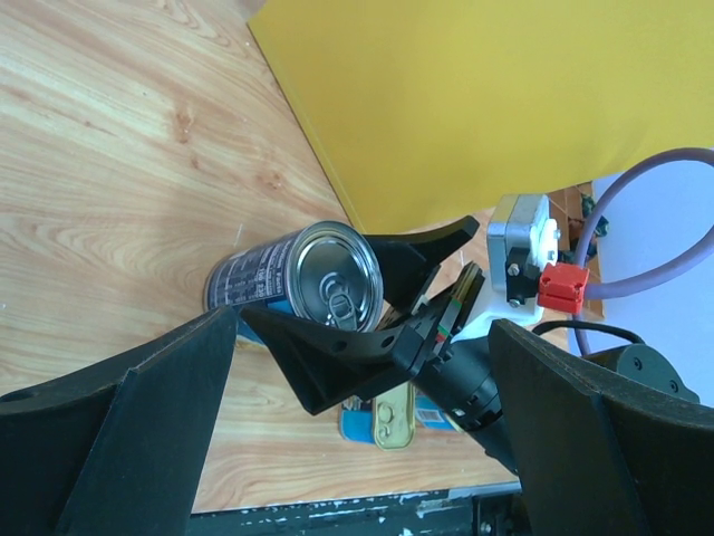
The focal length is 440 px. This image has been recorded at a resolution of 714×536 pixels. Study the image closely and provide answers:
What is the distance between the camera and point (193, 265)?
335 mm

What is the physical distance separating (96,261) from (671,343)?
91.2 centimetres

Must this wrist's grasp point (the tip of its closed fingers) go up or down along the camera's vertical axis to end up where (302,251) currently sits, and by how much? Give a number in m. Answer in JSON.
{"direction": "up", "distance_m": 0.031}

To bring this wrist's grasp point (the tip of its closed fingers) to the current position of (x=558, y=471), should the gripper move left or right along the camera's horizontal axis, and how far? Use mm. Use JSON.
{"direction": "right", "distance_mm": 44}

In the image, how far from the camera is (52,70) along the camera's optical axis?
286 mm

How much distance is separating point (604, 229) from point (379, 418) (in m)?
0.760

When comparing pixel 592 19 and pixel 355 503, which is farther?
pixel 355 503

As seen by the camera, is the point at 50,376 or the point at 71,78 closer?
the point at 50,376

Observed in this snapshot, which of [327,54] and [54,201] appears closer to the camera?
[54,201]

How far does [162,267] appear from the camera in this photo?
1.043ft

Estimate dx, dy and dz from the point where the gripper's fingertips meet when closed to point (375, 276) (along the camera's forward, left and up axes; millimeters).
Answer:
(160, -9, 15)

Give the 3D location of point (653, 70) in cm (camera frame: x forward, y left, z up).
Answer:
(25.8, -17.3, 12.1)

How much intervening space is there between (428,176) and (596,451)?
1.063 feet

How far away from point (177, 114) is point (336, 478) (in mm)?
342

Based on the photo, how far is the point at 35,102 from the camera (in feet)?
0.904

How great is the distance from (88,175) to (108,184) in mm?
13

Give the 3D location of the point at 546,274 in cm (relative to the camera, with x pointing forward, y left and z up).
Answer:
(19.8, -8.3, -0.1)

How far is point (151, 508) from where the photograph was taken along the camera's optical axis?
0.310ft

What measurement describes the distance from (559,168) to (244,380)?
29.1 centimetres

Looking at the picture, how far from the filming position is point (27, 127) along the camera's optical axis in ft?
0.888

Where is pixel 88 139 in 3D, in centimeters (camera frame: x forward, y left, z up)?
(29.5, 18.8, 9.1)

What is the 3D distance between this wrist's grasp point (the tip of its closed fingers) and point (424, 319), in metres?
0.093

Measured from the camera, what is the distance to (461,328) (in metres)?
0.240

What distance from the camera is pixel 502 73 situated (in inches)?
11.98

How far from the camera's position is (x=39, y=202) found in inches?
10.61

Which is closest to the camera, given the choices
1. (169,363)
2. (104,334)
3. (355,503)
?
(169,363)

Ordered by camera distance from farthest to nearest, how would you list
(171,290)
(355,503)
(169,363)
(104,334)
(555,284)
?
(355,503) → (171,290) → (104,334) → (555,284) → (169,363)
